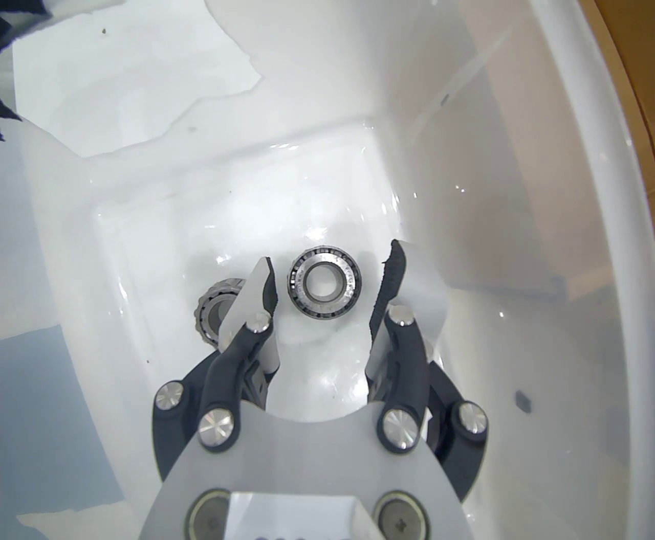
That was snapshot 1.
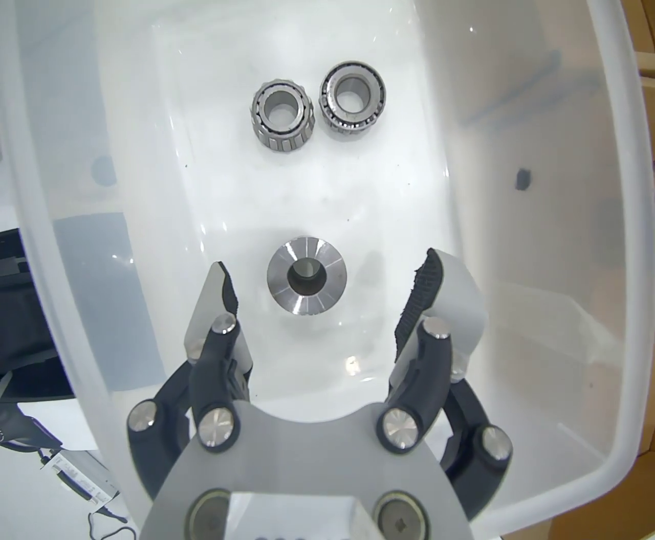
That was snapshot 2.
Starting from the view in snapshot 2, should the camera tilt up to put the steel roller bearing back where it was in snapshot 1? yes
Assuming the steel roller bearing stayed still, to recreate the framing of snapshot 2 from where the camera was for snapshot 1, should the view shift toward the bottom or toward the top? toward the bottom
